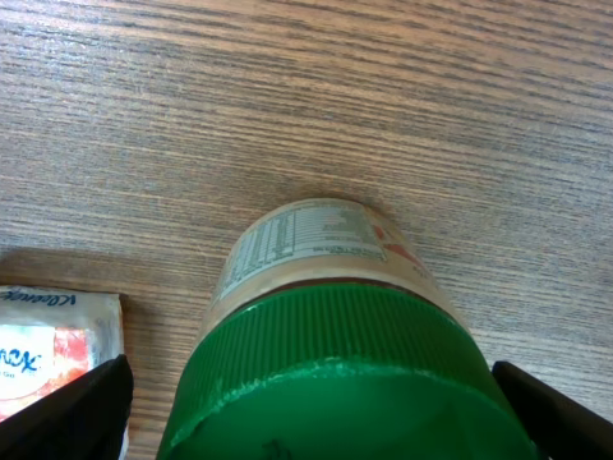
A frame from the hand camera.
Operator: Turn the image upside down: which of the ribbed green lid near (336, 372) or the pale nutrition label near (326, 228) would now appear higher?
(1) the ribbed green lid
(2) the pale nutrition label
Robot: 1
Operator: If a depth map placed the ribbed green lid near (336, 372) at the distance where the pale nutrition label near (326, 228) really is, would the mapped distance for the ribbed green lid near (336, 372) be too high or too low?
(1) too low
(2) too high
Robot: 2
Operator: If the photo were flipped upside down, which of the pale nutrition label near (326, 228) or the ribbed green lid near (336, 372) would end up nearer the top edge?
(1) the ribbed green lid
(2) the pale nutrition label
Robot: 1
